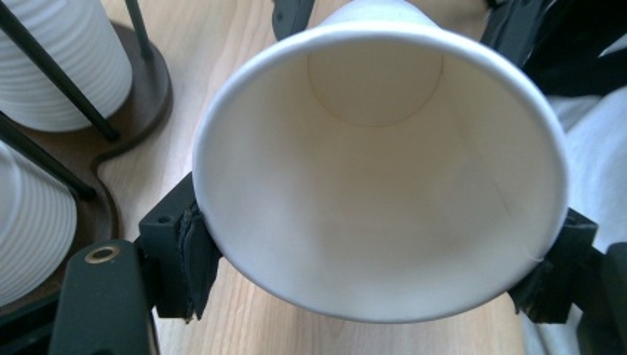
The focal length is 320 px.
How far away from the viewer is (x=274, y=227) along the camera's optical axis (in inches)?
3.44

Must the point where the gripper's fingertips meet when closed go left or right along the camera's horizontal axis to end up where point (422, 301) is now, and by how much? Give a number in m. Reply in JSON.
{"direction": "right", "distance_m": 0.018}

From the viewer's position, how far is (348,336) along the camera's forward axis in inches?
7.43

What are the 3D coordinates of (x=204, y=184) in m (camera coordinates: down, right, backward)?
(0.001, -0.023, -0.068)

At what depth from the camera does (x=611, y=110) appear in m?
0.249

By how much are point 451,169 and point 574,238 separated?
0.032 m

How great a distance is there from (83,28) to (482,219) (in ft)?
0.618

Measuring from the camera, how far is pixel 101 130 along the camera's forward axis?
0.594 ft

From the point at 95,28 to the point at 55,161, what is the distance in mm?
71

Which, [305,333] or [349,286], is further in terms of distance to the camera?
[305,333]

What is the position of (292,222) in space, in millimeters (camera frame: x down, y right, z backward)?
(13, -6, -91)

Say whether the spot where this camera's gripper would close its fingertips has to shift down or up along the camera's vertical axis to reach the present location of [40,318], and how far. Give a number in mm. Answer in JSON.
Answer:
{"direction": "down", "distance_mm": 17}

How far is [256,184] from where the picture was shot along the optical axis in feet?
0.283

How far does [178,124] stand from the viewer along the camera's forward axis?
21.7 centimetres

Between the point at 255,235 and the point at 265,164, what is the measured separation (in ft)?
0.065

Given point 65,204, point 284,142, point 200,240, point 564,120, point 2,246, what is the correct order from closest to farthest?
point 200,240, point 284,142, point 2,246, point 65,204, point 564,120

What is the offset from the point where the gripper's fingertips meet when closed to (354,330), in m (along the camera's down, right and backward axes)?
(0.084, 0.015, -0.077)

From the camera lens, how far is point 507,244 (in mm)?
70

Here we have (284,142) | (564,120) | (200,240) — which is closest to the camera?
(200,240)

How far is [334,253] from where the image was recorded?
0.298ft

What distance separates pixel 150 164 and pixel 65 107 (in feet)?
0.173

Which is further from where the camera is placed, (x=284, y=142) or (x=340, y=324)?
(x=340, y=324)

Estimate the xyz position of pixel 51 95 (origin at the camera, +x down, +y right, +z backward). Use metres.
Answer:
(-0.042, -0.134, -0.162)

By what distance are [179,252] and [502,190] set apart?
0.072m

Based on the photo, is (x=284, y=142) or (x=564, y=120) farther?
(x=564, y=120)

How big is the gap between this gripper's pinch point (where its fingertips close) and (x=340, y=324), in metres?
0.111

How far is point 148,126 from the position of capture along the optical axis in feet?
0.665
